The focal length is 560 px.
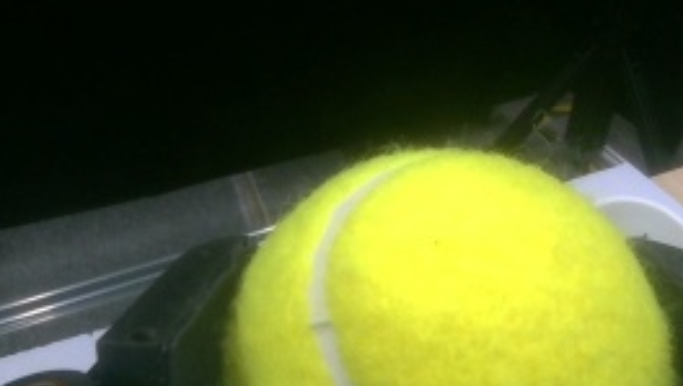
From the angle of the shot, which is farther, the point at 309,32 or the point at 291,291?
the point at 309,32

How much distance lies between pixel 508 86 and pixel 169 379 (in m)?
1.400

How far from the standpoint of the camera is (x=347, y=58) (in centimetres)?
114.2

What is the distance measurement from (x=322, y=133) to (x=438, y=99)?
0.291m

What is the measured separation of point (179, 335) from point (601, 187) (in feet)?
1.220

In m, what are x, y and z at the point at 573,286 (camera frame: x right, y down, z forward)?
(0.029, 0.012, 0.068)

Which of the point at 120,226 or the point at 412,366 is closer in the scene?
the point at 412,366

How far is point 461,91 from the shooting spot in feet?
4.375

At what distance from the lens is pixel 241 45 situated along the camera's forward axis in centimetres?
103.5

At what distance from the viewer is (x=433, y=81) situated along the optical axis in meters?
1.277

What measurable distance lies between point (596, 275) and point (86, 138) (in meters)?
1.104

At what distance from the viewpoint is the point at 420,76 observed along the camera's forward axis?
4.107 ft

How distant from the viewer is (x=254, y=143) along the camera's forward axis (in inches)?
47.34

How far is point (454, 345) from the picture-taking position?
6.4 cm

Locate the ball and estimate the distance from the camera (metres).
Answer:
(446, 340), 0.064 metres

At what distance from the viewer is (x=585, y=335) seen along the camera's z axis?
0.066 meters

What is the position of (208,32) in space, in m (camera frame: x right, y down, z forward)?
(-0.224, -0.271, 0.996)

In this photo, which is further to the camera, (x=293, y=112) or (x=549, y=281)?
(x=293, y=112)
